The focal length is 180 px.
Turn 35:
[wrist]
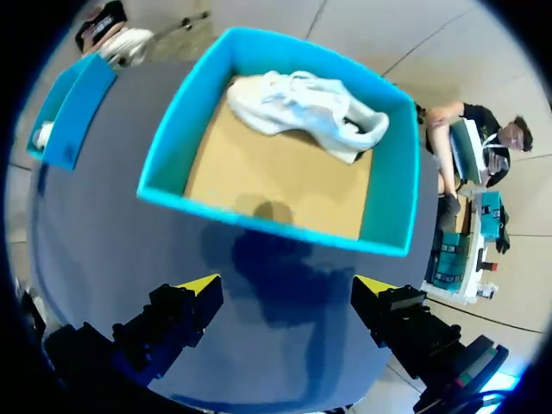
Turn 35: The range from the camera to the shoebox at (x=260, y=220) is eighteen centimetres.
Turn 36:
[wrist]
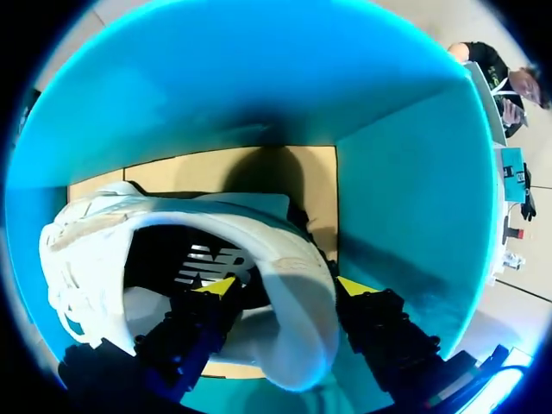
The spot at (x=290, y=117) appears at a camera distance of nine centimetres.
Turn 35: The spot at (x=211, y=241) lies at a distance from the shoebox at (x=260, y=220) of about seventeen centimetres.
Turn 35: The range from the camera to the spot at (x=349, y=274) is thirty-six centimetres.
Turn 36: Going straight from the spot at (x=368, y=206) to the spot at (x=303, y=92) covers nine centimetres.
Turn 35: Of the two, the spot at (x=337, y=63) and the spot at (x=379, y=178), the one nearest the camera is the spot at (x=337, y=63).
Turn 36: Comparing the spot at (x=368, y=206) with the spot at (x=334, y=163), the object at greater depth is the spot at (x=334, y=163).
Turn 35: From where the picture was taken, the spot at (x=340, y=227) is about thirty-five centimetres away.
